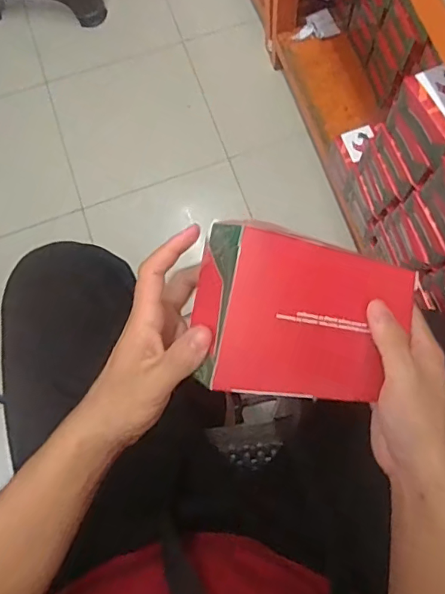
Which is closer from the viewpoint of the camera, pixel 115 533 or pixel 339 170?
pixel 115 533

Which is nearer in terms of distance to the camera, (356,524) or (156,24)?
(356,524)

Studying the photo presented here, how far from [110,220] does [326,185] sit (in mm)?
560

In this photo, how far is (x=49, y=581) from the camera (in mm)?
393

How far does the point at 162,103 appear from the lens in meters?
1.31

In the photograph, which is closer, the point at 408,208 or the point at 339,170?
the point at 408,208

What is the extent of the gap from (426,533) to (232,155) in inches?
41.41

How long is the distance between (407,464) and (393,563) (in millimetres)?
83

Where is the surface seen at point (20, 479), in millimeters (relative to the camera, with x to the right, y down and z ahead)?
(-140, 125, 394)

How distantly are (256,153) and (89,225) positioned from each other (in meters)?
0.47

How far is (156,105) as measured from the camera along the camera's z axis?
51.66 inches

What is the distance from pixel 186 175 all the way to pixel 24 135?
52.2 cm

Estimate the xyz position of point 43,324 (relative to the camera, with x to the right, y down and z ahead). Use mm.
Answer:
(-204, 25, 609)

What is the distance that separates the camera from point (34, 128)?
141.4 centimetres

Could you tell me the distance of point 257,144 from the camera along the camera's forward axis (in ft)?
4.08

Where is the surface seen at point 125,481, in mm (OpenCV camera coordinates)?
(-90, 175, 530)

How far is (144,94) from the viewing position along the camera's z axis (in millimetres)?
1316

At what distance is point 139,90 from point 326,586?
1249mm

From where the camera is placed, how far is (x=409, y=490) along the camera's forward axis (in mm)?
368

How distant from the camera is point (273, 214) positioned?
1192 millimetres

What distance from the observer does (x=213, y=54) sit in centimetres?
129.1

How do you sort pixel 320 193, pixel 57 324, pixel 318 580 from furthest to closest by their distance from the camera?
pixel 320 193 > pixel 57 324 > pixel 318 580

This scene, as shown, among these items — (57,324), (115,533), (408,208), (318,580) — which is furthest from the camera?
(408,208)
